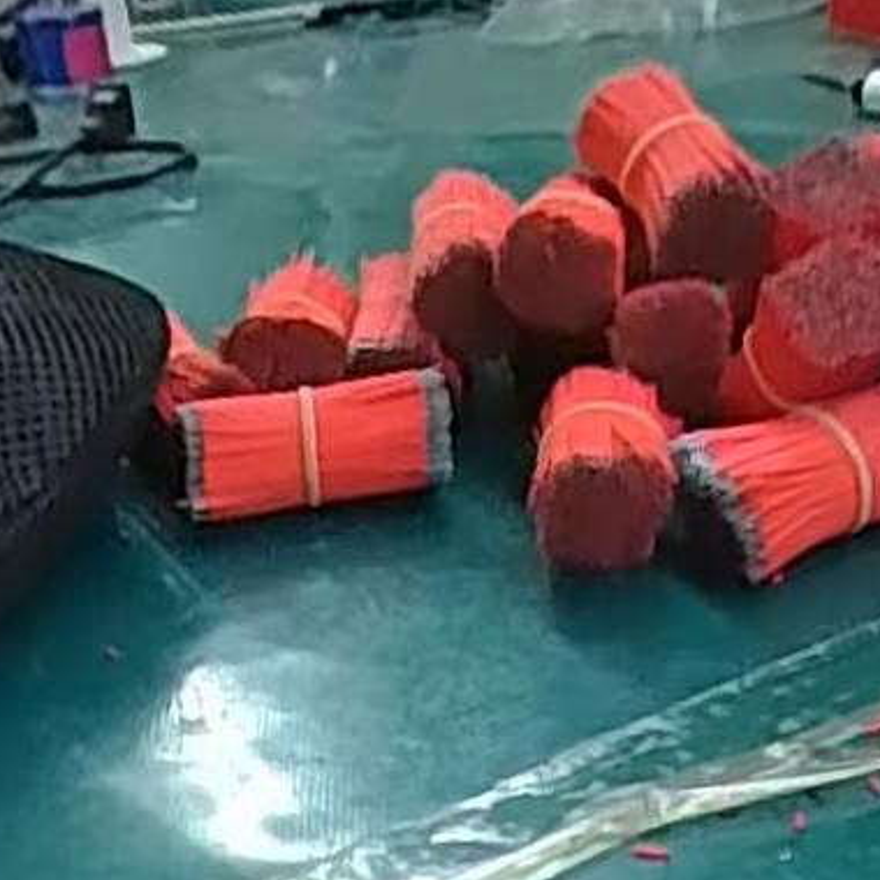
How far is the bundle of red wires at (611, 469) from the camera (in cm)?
44.3
